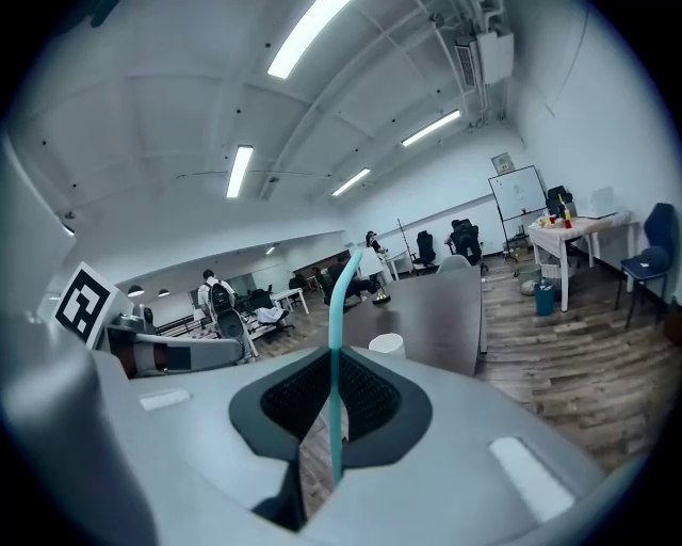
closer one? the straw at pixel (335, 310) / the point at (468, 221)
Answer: the straw at pixel (335, 310)
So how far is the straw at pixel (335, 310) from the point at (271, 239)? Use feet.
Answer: 13.6 feet
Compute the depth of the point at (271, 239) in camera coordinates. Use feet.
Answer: 12.5 feet
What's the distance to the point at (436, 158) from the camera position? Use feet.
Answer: 10.0 feet
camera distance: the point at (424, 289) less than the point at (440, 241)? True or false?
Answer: true
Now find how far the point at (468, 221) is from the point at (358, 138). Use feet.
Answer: 8.6 feet
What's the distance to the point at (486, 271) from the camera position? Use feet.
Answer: 7.9 feet
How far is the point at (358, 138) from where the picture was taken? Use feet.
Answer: 9.0 feet
